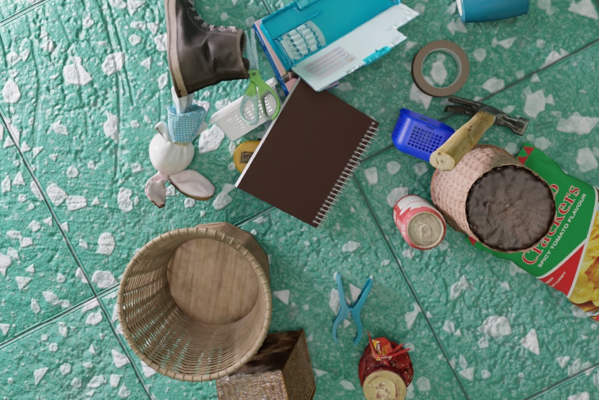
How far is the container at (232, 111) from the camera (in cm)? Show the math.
Opposite edges: (210, 123), (276, 81)
True span: about 13.1 cm
Apparent span = sqrt((276 - 210)^2 + (123 - 81)^2) = 78 px
Focal length: about 630 px
Depth = focal length * true span / apparent span = 630 * 13.1 / 78 = 105.8 cm
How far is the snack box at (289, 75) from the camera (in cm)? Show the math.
Opposite edges: (254, 23), (333, 87)
True span: about 17.1 cm
Apparent span = sqrt((333 - 254)^2 + (87 - 23)^2) = 102 px
Depth = focal length * true span / apparent span = 630 * 17.1 / 102 = 105.6 cm
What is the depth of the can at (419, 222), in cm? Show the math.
Opposite edges: (419, 196), (419, 249)
True span: about 8.5 cm
Apparent span = 249 - 196 = 53 px
Depth = focal length * true span / apparent span = 630 * 8.5 / 53 = 101.0 cm
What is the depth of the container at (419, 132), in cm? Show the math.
Opposite edges: (399, 110), (454, 132)
True span: about 9.6 cm
Apparent span = sqrt((454 - 399)^2 + (132 - 110)^2) = 59 px
Depth = focal length * true span / apparent span = 630 * 9.6 / 59 = 102.5 cm
